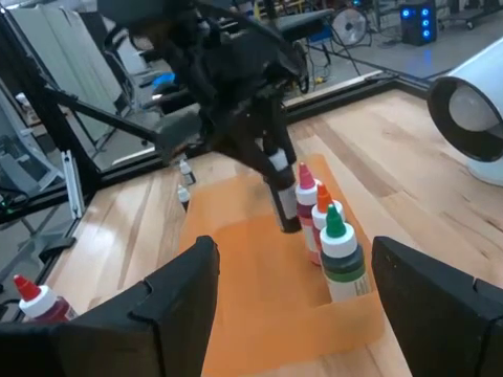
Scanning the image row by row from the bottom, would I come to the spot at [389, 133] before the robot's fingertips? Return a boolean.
False
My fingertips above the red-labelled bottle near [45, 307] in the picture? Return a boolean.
True
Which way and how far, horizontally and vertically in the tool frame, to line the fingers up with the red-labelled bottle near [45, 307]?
8.4 in to the left / 6.1 in down
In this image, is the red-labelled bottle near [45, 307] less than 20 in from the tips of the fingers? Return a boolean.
True
